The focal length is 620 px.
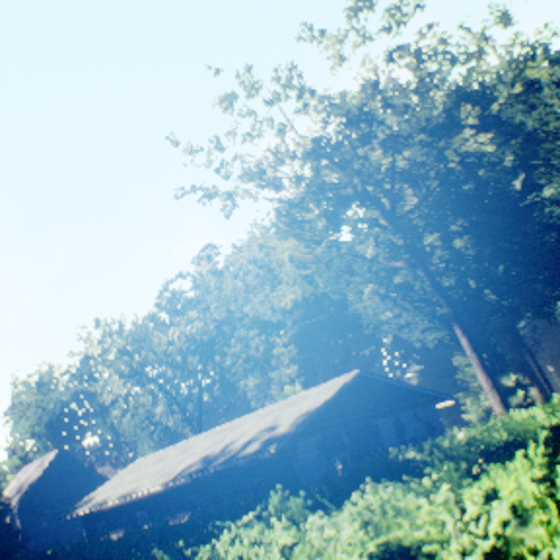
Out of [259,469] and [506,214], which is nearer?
[259,469]

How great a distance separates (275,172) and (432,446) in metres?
22.2

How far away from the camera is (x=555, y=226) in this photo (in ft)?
239

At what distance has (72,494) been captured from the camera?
6269cm

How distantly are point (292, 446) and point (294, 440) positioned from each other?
28 centimetres

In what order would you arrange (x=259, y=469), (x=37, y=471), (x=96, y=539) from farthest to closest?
(x=37, y=471) > (x=259, y=469) > (x=96, y=539)

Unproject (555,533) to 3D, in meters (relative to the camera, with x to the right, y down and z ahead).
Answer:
(1.98, 1.86, 5.21)

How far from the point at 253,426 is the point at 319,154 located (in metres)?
14.6

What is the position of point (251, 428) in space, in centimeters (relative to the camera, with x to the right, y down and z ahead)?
(-159, 701, 3040)

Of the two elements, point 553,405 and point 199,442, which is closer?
point 553,405

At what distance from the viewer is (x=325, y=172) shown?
38.6 meters

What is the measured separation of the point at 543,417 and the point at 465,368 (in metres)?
45.4

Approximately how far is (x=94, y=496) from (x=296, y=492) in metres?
25.9

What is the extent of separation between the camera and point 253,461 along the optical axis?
89.3ft

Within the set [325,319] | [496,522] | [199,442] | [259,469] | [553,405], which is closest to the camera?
[496,522]

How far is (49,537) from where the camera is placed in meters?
59.6

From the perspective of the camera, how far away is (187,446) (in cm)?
3641

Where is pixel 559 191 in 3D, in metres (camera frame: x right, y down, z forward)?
(23.52, -7.92, 58.46)

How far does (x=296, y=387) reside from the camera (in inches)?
3157

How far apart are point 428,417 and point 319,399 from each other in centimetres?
704

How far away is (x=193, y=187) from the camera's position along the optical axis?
131ft

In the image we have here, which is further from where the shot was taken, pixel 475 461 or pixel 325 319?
pixel 325 319

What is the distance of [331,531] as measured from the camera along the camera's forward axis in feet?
22.6
